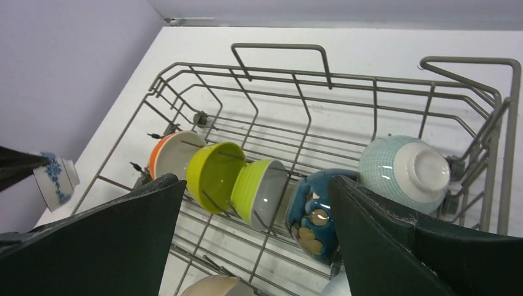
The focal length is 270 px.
Which way should I jog the tool to line it up with the blue-patterned bowl at (309, 221), left or right?
[A] left
[B] right
Answer: [B] right
distance from fingertips to the teal-patterned bowl at (404, 169)?
[A] 122 millimetres
[B] 226 millimetres
Answer: [B] 226 millimetres
Which direction and how far sideways to align the fingertips with the beige bowl at (227, 283)?
[A] left 34 millimetres
[B] right 34 millimetres
Answer: [A] left 34 millimetres
